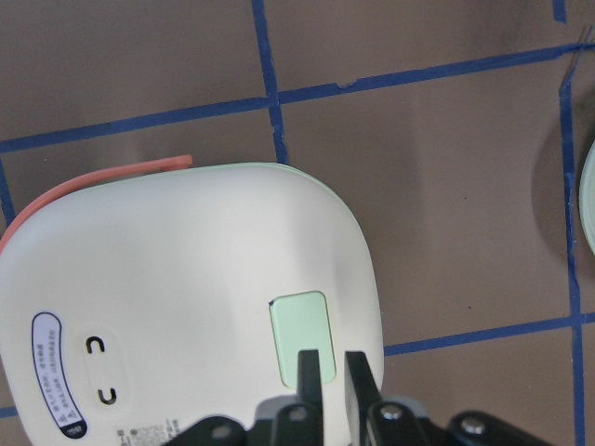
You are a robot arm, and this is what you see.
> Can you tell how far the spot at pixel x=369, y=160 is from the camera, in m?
It's roughly 0.37 m from the lens.
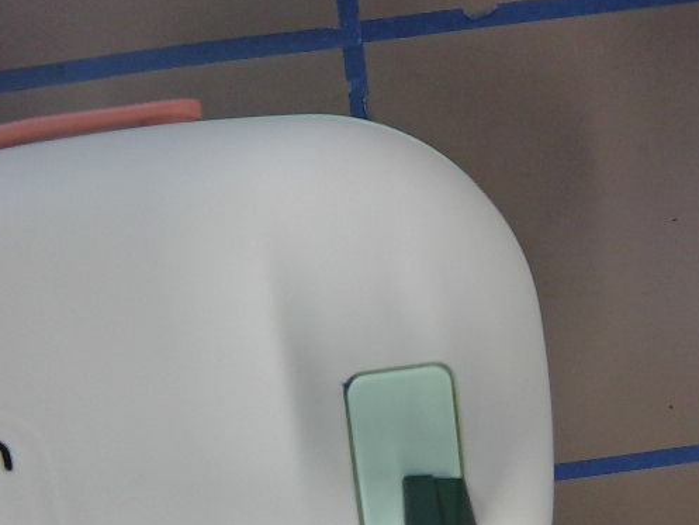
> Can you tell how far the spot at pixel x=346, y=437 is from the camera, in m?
It's roughly 0.15 m from the lens.
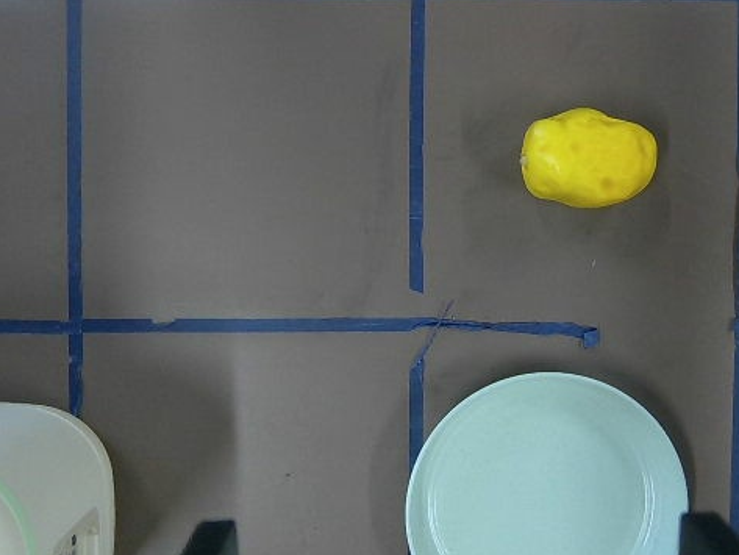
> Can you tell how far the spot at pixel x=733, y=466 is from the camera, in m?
It's roughly 0.52 m from the lens.
